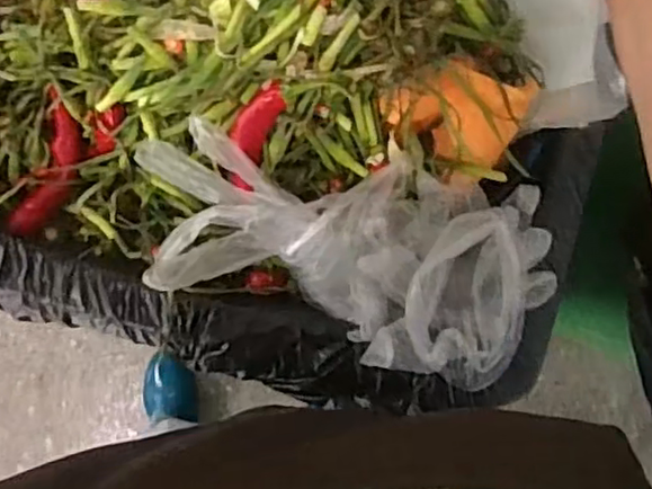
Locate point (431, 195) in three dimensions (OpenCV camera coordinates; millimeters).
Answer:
(71, -33, 487)

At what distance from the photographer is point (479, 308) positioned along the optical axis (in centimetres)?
47.6

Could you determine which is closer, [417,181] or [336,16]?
[336,16]

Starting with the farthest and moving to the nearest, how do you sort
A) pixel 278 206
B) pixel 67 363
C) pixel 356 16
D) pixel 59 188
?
pixel 67 363
pixel 59 188
pixel 278 206
pixel 356 16

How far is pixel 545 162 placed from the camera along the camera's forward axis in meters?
0.49

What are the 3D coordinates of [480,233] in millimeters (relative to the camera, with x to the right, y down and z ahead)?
(95, -7, 449)

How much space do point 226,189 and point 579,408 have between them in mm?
1148

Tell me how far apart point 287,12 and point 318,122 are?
0.08 metres

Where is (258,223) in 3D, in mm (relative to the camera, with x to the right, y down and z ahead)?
(-41, -13, 447)

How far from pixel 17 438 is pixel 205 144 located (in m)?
1.09

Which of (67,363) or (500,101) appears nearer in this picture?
(500,101)

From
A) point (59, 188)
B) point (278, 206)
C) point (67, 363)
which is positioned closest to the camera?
point (278, 206)

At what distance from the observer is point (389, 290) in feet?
1.58

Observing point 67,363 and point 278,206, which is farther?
point 67,363

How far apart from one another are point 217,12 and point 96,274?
0.18 metres

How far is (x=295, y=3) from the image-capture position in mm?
408

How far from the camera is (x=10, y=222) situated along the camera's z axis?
0.48 m

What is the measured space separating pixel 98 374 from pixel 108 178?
3.075 feet

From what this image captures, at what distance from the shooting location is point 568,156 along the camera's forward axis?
1.656 ft

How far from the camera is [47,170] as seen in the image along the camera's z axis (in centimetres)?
49.0

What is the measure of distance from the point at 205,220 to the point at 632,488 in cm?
27.7

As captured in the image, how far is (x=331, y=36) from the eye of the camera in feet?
1.34

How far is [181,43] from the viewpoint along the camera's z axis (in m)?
0.44
